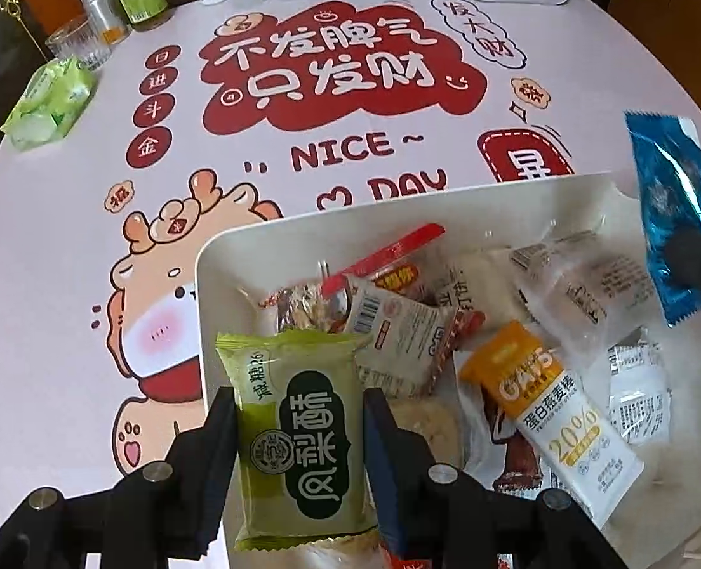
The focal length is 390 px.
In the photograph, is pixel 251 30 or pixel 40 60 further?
pixel 40 60

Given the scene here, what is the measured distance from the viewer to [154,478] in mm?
67

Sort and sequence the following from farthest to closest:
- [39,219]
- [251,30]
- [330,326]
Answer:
[251,30] > [39,219] > [330,326]

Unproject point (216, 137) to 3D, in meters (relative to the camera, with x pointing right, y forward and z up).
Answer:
(-0.130, 0.354, 0.149)

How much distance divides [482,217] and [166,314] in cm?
23.9

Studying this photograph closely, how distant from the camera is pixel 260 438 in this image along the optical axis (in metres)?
0.10

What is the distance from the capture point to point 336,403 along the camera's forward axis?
0.11 meters

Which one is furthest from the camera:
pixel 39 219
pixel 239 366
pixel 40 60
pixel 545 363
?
pixel 40 60

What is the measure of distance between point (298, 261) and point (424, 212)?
83mm

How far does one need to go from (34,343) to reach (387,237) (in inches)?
12.52

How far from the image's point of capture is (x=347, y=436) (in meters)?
0.11

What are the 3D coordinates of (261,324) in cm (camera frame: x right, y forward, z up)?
(-6.0, 25.8, -2.7)

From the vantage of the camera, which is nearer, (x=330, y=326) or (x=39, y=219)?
(x=330, y=326)

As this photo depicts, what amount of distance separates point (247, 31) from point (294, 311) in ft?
1.43

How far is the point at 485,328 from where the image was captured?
252 mm

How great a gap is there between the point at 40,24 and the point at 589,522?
3.057 feet

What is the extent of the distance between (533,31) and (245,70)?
42.8 centimetres

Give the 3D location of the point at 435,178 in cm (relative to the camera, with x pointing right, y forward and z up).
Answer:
(7.5, 32.6, 9.1)

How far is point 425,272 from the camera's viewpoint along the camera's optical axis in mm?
232

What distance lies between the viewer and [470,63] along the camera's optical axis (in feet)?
1.32

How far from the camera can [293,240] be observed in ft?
0.73

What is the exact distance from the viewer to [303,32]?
17.22 inches

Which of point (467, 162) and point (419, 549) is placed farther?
point (467, 162)
